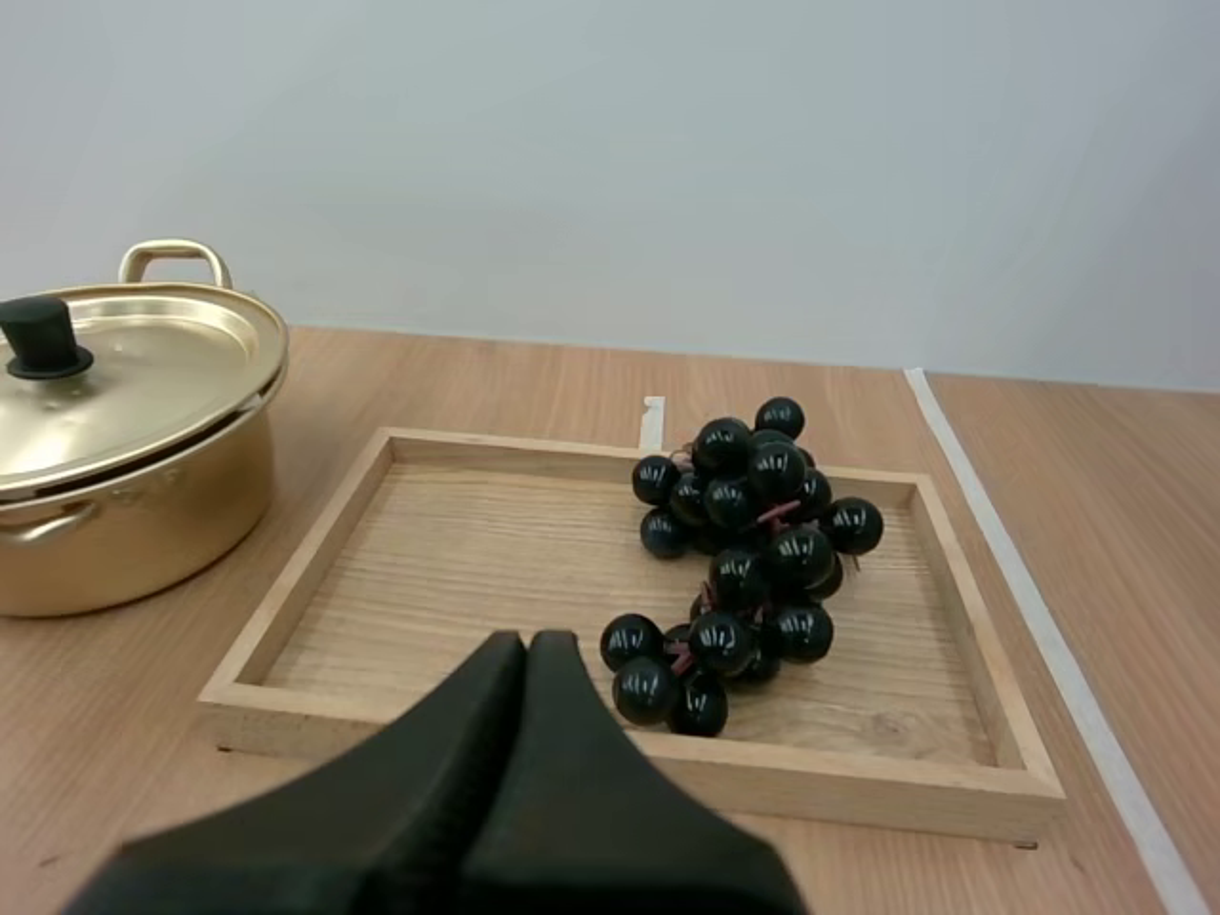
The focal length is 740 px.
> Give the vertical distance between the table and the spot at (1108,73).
0.174 meters
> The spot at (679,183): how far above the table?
0.107 meters
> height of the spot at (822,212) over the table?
0.096 meters
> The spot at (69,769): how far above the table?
0.000 meters
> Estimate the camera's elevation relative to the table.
0.218 meters
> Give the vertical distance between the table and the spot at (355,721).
0.022 meters
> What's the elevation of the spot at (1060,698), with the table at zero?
0.000 meters
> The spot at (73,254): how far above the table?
0.040 meters
